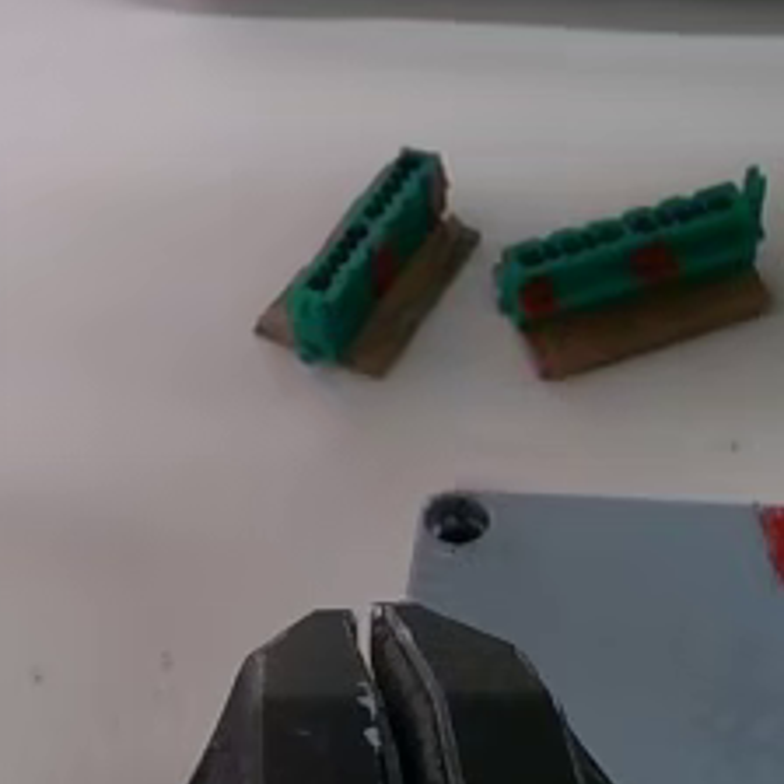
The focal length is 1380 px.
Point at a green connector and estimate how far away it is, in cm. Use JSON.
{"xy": [701, 236], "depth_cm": 23.7}
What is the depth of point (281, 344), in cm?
26.3
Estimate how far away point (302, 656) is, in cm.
8.5
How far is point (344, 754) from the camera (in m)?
0.074
